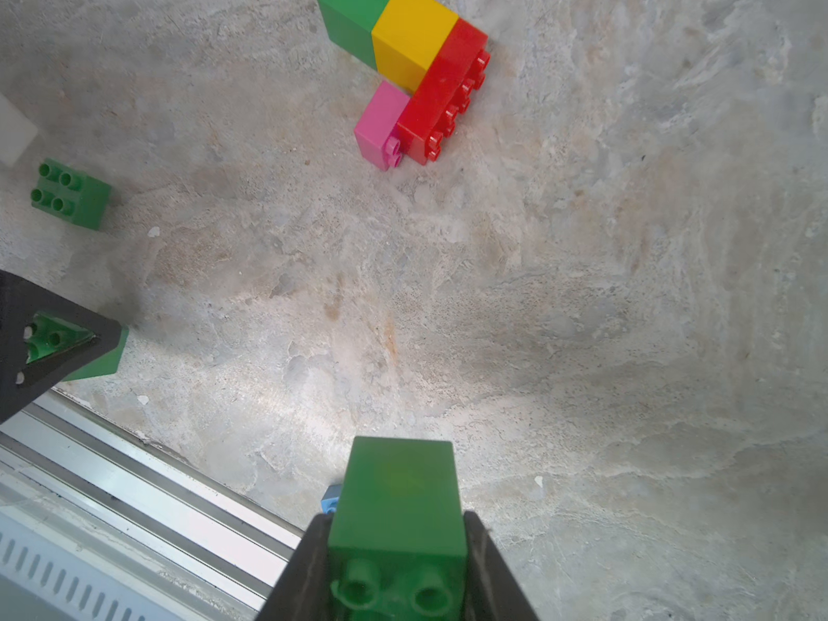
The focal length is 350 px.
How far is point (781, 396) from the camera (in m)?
0.215
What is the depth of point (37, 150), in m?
0.255
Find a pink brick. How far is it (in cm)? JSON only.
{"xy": [378, 143], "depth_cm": 20.2}
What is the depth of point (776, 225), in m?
0.214
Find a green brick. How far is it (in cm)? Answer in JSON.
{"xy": [399, 537], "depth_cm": 7.8}
